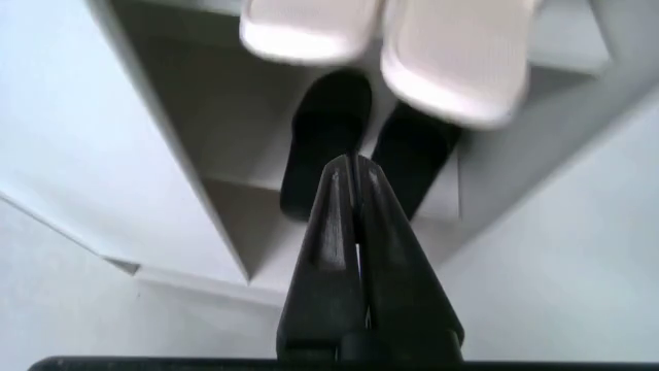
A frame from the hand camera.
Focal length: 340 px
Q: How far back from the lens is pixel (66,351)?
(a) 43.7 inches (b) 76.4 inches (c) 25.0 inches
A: c
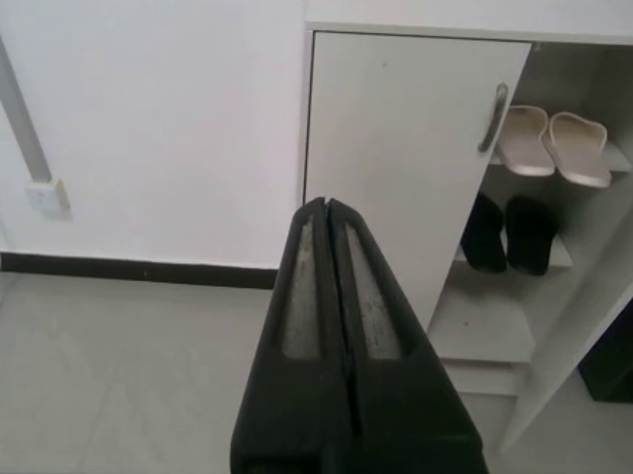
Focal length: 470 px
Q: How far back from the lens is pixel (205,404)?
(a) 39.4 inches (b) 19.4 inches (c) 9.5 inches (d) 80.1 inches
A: a
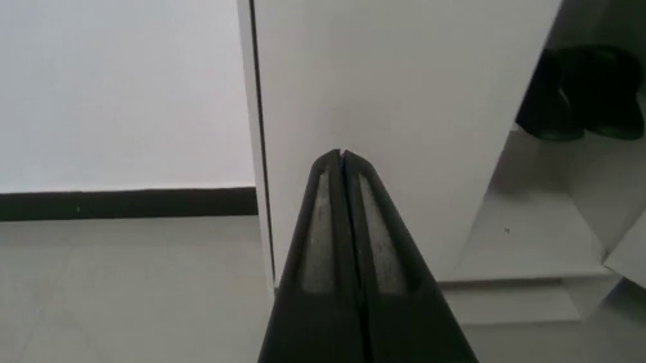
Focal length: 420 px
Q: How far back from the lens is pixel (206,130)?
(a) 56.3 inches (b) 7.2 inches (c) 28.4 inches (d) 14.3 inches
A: c
